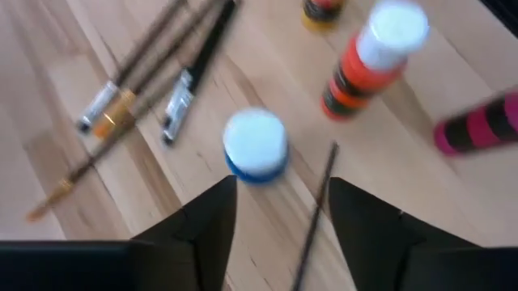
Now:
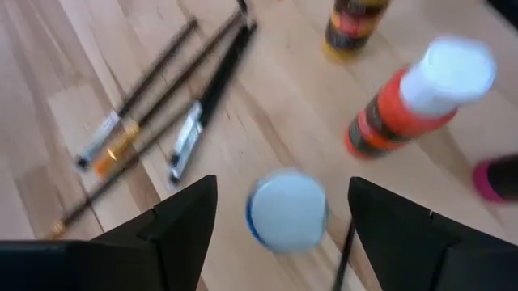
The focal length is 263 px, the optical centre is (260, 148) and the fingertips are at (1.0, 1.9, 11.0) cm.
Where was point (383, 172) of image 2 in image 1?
[355, 133]
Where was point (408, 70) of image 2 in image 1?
[363, 32]
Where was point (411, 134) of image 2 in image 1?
[371, 90]
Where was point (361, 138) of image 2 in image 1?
[333, 99]
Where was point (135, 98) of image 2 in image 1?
[130, 68]
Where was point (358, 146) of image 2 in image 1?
[332, 108]
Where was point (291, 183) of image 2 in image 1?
[257, 122]
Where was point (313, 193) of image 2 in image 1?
[273, 128]
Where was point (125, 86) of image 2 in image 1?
[120, 57]
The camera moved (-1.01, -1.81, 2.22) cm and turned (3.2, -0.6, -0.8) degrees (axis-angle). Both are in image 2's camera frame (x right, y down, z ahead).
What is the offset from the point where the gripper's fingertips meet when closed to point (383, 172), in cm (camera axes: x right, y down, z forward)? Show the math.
Same point in image 1: (355, 133)
Lens distortion: small
With the camera's turn undone = (355, 133) rotated by (-3.2, 0.6, 0.8) degrees = (358, 149)
Parallax in x = 358 - 383 = -25 px
Pixels from centre = 358 - 260 = 98 px
Depth = (focal length × move right - pixels from centre × move ahead) / parallax = (263 × (-1.01) - 98 × 2.22) / (-25) = (-265.63 - 217.56) / (-25) = -483.19 / (-25) = 19.3 cm
Right of the camera = (x - centre x) × depth / focal length = (383 - 260) × 19.3 / 263 = 9.0 cm
Down from the camera = (y - centre y) × depth / focal length = (172 - 148) × 19.3 / 263 = 1.8 cm
From the fingertips = (right, down, depth) - fingertips = (9.0, 1.8, 19.3) - (1.0, 1.9, 11.0) = (8.0, -0.1, 8.3) cm
If I closed now, would that point be between the fingertips? no
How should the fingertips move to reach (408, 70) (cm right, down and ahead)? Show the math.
Same point in image 1: (363, 32)
Lens distortion: small
With the camera's turn undone = (363, 32) rotated by (-3.2, 0.6, 0.8) degrees = (365, 50)
Parallax in x = 365 - 408 = -43 px
Pixels from centre = 365 - 260 = 105 px
Depth = (focal length × move right - pixels from centre × move ahead) / parallax = (263 × (-1.01) - 105 × 2.22) / (-43) = (-265.63 - 233.1) / (-43) = -498.73 / (-43) = 11.6 cm
Right of the camera = (x - centre x) × depth / focal length = (408 - 260) × 11.6 / 263 = 6.5 cm
Down from the camera = (y - centre y) × depth / focal length = (70 - 148) × 11.6 / 263 = -3.4 cm
From the fingertips = (right, down, depth) - fingertips = (6.5, -3.4, 11.6) - (1.0, 1.9, 11.0) = (5.5, -5.3, 0.6) cm
If I closed now, would that point be between the fingertips? no
